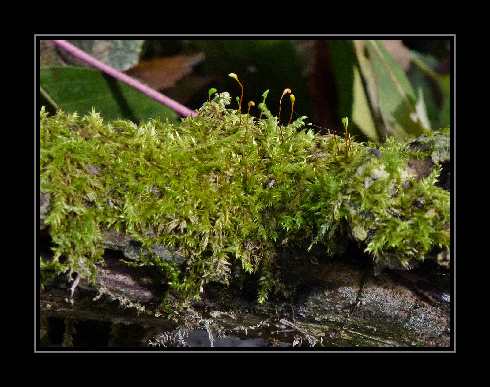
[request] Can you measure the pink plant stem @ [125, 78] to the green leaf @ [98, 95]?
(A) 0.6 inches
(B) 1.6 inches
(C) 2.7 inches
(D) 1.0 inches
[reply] (A)
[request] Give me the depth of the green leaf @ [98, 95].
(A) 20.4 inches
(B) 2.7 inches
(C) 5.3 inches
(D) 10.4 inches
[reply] (C)
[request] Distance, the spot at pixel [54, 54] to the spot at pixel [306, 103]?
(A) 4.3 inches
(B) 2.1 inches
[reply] (A)
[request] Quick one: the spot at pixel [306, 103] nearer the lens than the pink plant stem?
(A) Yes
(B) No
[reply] (B)
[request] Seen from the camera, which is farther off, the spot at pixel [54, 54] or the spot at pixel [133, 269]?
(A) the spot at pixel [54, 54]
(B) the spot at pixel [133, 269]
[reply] (A)
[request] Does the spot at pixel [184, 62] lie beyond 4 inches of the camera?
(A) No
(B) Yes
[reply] (B)
